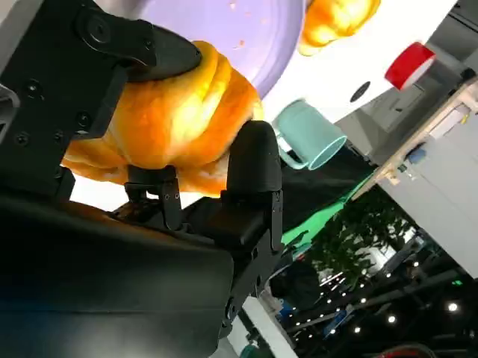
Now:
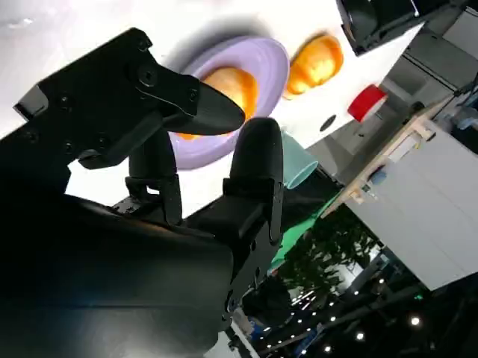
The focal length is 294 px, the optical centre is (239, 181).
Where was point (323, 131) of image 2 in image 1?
[353, 102]
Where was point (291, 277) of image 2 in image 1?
[320, 259]
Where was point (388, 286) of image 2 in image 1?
[423, 269]
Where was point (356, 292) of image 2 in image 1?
[389, 275]
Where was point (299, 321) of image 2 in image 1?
[329, 301]
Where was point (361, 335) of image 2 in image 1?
[392, 318]
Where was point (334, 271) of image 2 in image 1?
[365, 253]
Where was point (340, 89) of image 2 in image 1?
[377, 47]
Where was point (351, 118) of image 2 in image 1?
[389, 85]
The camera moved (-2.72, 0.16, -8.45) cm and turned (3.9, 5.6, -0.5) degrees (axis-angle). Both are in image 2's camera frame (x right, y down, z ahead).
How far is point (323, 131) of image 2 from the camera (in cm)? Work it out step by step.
Match in image 1: (353, 102)
Lens distortion: small
Corrected for the turn = (353, 102) rotated by (-3.9, -5.6, 0.5) degrees = (320, 126)
Shift in y = 126 - 131 = -5 px, too small to triangulate
Depth by eye ≈ 77.5 cm
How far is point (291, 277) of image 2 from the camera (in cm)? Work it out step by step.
Match in image 1: (320, 259)
Lens distortion: small
Corrected for the turn = (320, 259) rotated by (-3.9, -5.6, 0.5) degrees = (290, 279)
Shift in y = 279 - 277 = 2 px, too small to triangulate
Depth by eye ≈ 384.6 cm
